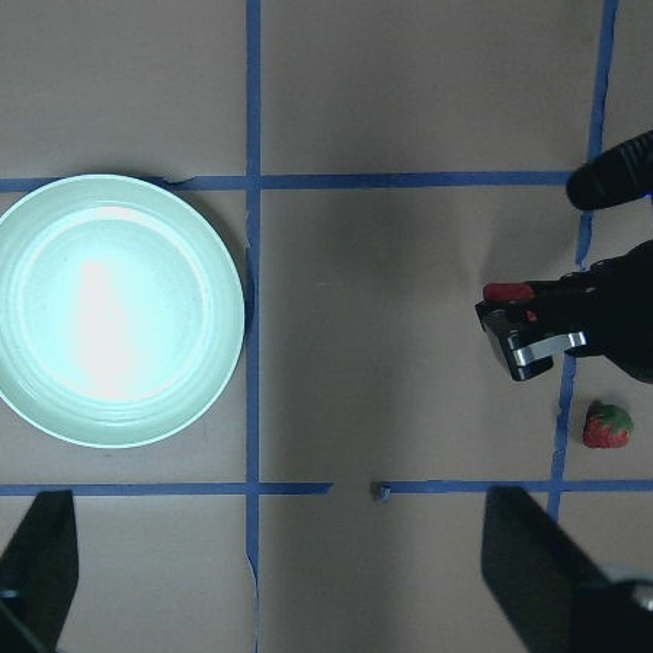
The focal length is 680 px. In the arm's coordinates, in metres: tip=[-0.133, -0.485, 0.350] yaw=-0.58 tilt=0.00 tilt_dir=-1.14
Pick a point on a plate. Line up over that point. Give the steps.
Plate: at (106, 300)
Spot straight below the gripper: (254, 297)
Error right in the image ≈ -0.108 m
Error up in the image ≈ 0.000 m
Image right, in the arm's axes = (cos(yaw), sin(yaw)) = (cos(-0.58), sin(-0.58)) = (0.836, -0.548)
Image up, in the arm's axes = (-sin(yaw), cos(yaw)) = (0.548, 0.836)
Move = error right * image right + error up * image up = -0.108 * (0.836, -0.548) + 0.000 * (0.548, 0.836) = (-0.090, 0.059) m
Target = tip + move = (-0.133, -0.485) + (-0.090, 0.059) = (-0.223, -0.426) m
Distance to move = sqrt((-0.090)^2 + 0.059^2) = 0.108 m
Lined up to begin with (within 0.02 m)? 0.108 >= 0.02, so no
